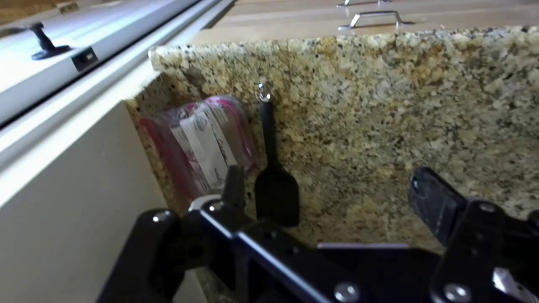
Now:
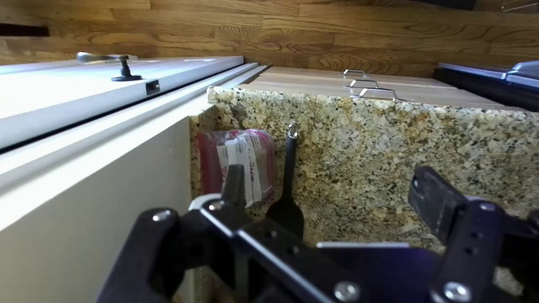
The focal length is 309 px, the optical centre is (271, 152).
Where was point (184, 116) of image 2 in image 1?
[117, 101]
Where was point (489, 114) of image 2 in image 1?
[533, 34]
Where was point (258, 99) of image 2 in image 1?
[214, 57]
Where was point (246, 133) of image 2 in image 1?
[205, 105]
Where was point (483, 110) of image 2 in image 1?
[524, 28]
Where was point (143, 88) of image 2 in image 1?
[71, 64]
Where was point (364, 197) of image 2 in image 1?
[364, 155]
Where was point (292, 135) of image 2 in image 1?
[264, 98]
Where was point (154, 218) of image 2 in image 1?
on the gripper
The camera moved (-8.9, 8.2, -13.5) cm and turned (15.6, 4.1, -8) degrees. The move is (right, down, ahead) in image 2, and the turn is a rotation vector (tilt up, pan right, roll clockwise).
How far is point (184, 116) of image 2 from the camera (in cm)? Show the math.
Match in image 1: (117, 101)
Lens distortion: small
Corrected for the turn = (117, 101) rotated by (-15.6, -4.1, 8) degrees = (94, 162)
Disparity in x = 94 - 184 = -90 px
Pixels from centre = 94 - 271 = -177 px
Depth = (focal length * move right - pixels from centre * move ahead) / disparity = (309 * (-8.9) - (-177) * (-13.5)) / (-90) = (-2750.1 - 2389.5) / (-90) = -5139.6 / (-90) = 57.1 cm
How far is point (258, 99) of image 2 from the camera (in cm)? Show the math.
Match in image 1: (214, 57)
Lens distortion: small
Corrected for the turn = (214, 57) rotated by (-15.6, -4.1, 8) degrees = (202, 135)
Disparity in x = 202 - 258 = -56 px
Pixels from centre = 202 - 271 = -69 px
Depth = (focal length * move right - pixels from centre * move ahead) / disparity = (309 * (-8.9) - (-69) * (-13.5)) / (-56) = (-2750.1 - 931.5) / (-56) = -3681.6 / (-56) = 65.7 cm
